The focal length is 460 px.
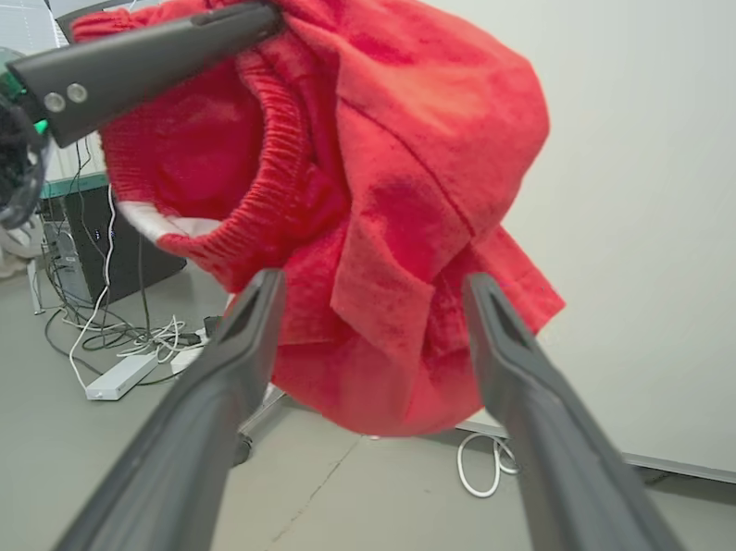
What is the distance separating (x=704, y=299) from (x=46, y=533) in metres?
1.107

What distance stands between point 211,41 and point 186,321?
171.1cm

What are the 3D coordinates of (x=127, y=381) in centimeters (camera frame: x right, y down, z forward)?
(-64.9, 28.5, 122.7)

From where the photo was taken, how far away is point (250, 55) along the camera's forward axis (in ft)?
0.461

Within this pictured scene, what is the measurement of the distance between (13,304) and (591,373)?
2.357m

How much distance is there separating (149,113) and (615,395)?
75.3cm

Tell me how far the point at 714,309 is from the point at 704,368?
9.2 cm

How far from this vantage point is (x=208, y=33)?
0.129 meters

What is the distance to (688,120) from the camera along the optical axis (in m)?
0.536

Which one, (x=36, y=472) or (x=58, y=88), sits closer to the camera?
(x=58, y=88)

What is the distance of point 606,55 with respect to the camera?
0.552 m

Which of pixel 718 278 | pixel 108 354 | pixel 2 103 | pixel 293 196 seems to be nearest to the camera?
pixel 2 103

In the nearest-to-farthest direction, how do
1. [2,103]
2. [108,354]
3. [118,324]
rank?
[2,103]
[108,354]
[118,324]

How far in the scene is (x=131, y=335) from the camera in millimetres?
1552

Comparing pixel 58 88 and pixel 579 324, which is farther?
pixel 579 324

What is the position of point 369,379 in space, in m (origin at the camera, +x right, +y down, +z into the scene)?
(0.000, 0.034, 0.149)

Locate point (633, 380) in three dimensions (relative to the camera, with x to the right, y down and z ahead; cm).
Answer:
(40.1, 16.0, 67.6)

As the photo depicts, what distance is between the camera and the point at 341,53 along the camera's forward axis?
13.1 centimetres

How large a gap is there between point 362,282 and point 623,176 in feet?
1.947

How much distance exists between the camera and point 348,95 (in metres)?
0.125

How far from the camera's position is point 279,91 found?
13.9cm

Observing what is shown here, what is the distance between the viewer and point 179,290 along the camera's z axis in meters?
2.058

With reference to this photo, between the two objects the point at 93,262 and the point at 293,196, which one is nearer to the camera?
the point at 293,196
